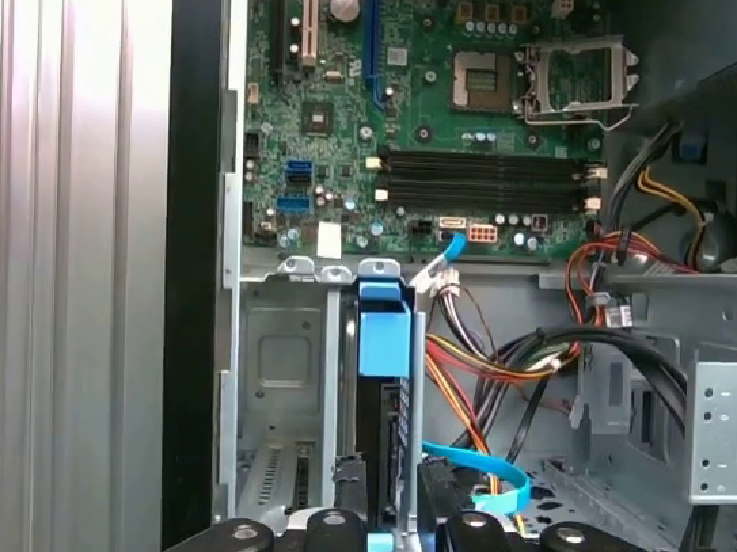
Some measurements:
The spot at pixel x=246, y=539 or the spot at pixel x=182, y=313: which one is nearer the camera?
The spot at pixel x=246, y=539.
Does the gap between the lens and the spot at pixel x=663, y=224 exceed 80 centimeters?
Nope.
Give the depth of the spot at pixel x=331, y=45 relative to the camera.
35.7 centimeters.
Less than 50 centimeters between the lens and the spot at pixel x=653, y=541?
Yep.
